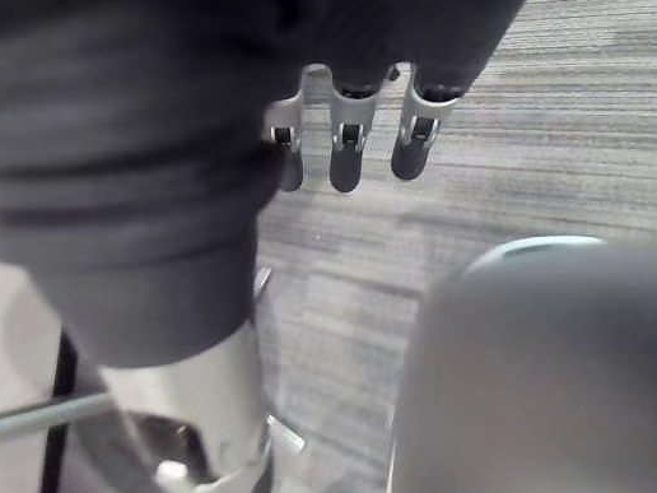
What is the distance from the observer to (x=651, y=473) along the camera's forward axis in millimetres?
102

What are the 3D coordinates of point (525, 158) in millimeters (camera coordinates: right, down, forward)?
(271, -121, 562)

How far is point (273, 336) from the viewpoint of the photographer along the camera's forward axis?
0.722 meters

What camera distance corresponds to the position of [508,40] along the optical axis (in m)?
0.596

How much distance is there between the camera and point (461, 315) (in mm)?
107

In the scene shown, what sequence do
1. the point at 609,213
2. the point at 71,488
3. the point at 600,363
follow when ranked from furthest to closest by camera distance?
the point at 71,488, the point at 609,213, the point at 600,363

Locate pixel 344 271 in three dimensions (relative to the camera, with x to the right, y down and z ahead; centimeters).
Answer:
(2.7, 4.4, 67.2)

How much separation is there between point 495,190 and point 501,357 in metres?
0.524

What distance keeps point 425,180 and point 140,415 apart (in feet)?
1.987

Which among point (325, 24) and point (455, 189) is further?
point (455, 189)

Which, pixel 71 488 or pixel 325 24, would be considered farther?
pixel 71 488

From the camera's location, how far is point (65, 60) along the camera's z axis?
4.1 centimetres

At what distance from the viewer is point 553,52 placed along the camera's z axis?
0.565 m

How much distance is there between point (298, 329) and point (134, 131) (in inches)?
26.58

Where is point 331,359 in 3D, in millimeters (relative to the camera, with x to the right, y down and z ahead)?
(5, 196, 659)

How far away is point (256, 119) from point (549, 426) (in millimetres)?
124

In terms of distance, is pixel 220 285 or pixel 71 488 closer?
pixel 220 285

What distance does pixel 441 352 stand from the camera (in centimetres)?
10.5

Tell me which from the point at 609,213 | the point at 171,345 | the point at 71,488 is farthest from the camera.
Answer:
the point at 71,488

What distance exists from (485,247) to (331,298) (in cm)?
26.0

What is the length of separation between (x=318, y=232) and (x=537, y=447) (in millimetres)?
602

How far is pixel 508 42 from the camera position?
0.596 metres

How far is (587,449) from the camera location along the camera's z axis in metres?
0.112
